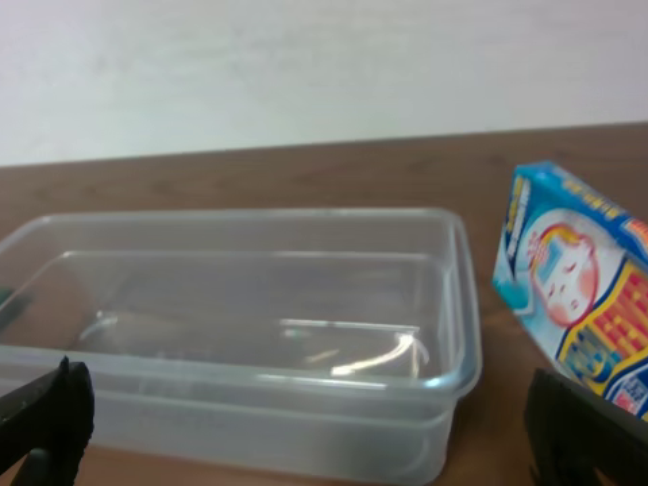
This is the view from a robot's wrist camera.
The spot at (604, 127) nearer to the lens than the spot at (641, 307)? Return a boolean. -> false
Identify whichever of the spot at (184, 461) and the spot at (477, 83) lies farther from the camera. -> the spot at (477, 83)
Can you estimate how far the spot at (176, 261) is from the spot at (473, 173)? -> ~33.8cm
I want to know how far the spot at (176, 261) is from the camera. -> ~32.0cm
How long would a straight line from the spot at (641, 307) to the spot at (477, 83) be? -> ~39.7cm
